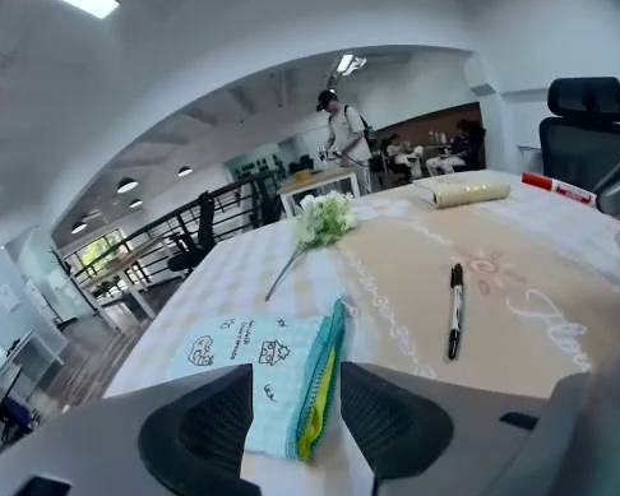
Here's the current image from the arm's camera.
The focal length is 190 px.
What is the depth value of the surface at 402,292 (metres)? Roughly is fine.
About 0.23 metres
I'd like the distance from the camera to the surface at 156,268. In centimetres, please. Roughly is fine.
About 291 centimetres
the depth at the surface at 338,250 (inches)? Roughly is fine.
About 15 inches
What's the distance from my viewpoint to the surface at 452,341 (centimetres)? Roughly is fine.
About 15 centimetres
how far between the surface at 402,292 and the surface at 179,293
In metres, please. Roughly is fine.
About 0.48 metres
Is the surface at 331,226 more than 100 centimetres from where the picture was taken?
No
